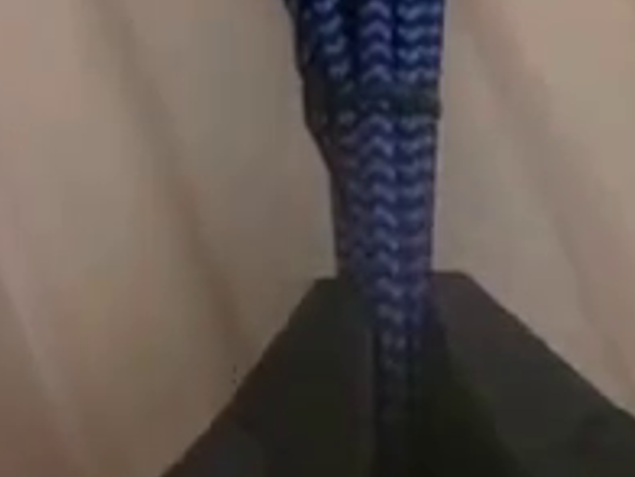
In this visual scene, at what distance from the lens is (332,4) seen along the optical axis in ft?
0.374

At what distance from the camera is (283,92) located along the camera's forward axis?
5.10 inches

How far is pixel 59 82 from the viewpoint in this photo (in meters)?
0.127

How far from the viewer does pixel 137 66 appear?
5.04 inches

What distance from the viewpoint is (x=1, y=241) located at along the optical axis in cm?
12.5

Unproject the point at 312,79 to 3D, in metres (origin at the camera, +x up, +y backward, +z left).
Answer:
(0.018, -0.115, 0.001)

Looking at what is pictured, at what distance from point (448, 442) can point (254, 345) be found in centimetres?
5.0

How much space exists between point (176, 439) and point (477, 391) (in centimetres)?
5.6

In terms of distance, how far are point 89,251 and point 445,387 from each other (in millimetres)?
58

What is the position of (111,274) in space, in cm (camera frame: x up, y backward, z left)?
(-0.4, -12.6, 2.5)

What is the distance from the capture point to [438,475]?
3.32 inches

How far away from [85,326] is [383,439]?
4.6 cm

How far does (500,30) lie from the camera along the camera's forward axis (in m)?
0.132

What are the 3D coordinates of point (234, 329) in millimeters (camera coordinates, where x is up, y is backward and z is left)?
(-11, -127, 10)

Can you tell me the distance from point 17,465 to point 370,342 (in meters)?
0.056

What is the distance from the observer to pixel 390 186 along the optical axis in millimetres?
111

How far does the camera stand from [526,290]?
0.131 metres
